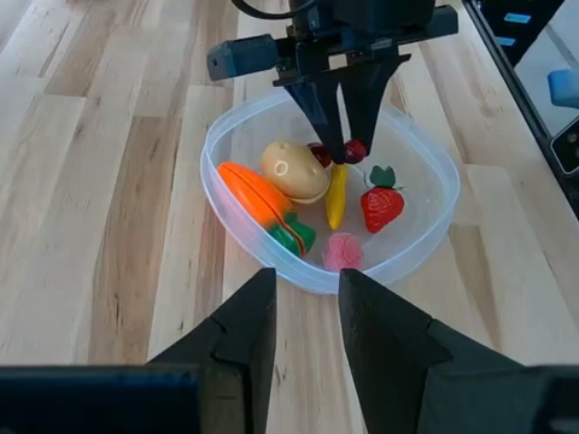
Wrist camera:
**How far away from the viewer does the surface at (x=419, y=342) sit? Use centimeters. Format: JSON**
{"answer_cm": 6.6}

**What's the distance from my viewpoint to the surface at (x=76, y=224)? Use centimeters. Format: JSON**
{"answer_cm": 28.0}

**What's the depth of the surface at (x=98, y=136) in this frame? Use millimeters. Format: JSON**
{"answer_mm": 328}

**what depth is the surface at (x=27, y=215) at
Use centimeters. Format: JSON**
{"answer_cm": 27.7}

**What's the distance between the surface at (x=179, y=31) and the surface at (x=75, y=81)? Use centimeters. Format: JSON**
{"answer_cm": 13.0}

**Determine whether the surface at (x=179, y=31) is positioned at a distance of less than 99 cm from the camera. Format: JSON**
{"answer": true}

